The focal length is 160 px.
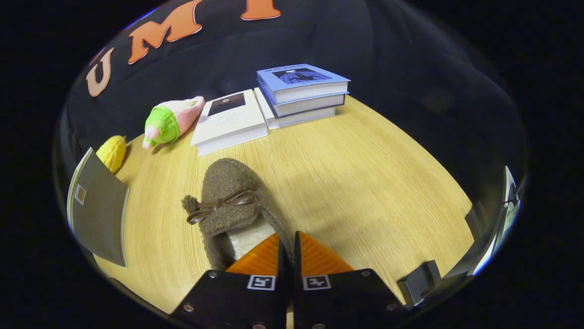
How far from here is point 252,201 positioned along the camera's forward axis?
14.6 cm

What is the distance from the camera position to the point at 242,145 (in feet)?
1.052

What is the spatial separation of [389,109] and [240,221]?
0.909 meters

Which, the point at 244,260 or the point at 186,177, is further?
the point at 186,177

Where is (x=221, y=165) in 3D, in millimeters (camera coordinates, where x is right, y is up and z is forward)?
(-88, -1, 190)

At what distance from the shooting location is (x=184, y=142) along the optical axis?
36.7 cm

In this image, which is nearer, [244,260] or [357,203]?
[244,260]

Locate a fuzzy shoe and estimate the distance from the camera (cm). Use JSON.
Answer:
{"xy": [234, 204], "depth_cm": 14.2}

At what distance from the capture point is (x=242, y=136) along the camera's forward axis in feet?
1.051

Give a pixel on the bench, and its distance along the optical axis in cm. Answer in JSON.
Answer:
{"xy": [365, 179], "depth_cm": 22.8}

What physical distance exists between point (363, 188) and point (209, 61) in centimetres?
71.5

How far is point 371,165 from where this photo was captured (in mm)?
245

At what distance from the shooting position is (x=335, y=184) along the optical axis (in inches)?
9.02

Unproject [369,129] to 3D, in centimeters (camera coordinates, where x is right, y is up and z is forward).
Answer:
(16.7, 8.7, 31.6)

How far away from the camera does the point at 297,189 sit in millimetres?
230

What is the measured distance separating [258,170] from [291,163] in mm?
56

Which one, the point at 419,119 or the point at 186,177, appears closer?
the point at 186,177

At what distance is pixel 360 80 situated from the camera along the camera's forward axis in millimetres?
679

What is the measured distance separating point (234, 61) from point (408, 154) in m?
0.691
